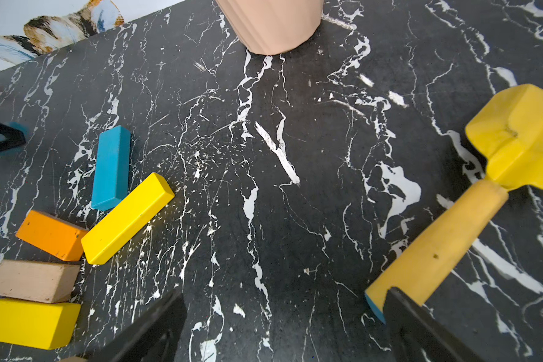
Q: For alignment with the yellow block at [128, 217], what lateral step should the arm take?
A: left: 14.9 centimeters
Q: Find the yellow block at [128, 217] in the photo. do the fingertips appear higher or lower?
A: lower
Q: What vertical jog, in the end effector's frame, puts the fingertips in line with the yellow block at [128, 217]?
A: down: 2.8 centimeters
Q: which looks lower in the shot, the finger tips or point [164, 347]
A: point [164, 347]
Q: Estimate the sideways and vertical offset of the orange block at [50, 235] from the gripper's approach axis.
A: left: 24.1 centimeters, then down: 5.2 centimeters
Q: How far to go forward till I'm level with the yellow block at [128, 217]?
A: roughly 9.5 centimeters
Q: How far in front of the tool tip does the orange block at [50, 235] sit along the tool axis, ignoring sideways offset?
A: roughly 9.9 centimeters
